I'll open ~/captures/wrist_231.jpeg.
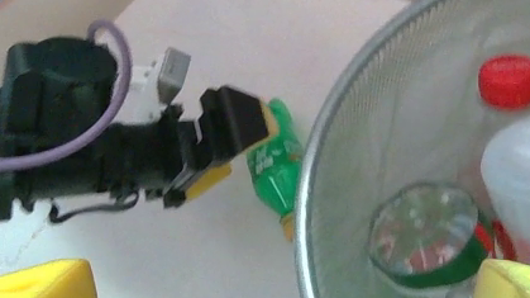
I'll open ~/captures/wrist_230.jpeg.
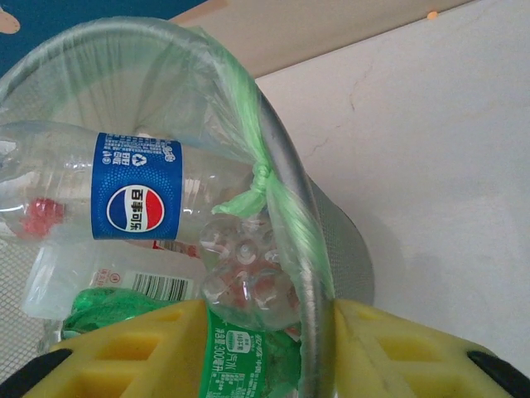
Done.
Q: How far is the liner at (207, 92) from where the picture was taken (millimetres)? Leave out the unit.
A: 128
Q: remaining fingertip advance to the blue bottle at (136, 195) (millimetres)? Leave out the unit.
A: 69
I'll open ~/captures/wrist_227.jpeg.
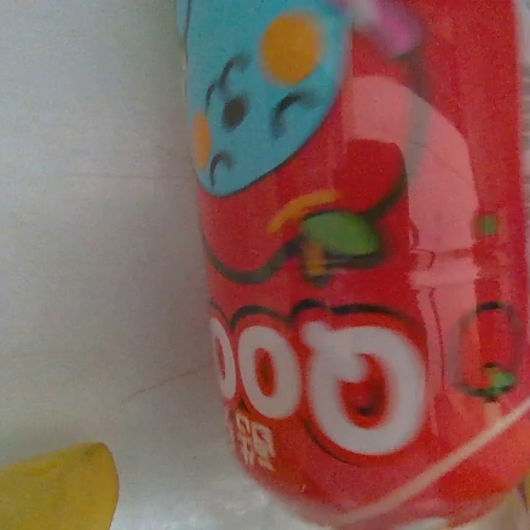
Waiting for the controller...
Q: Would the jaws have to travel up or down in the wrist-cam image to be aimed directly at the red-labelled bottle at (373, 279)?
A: up
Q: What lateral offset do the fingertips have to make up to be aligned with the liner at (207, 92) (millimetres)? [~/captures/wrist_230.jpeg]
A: left by 24
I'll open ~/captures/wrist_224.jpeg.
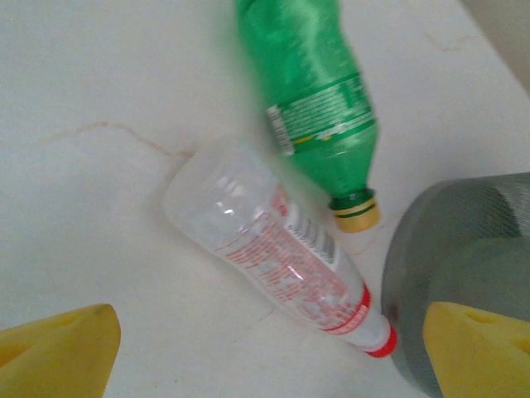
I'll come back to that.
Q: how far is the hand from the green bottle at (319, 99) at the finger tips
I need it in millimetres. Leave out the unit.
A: 124
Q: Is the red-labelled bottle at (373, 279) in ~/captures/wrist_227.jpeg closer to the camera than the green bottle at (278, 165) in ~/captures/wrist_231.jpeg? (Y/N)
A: Y
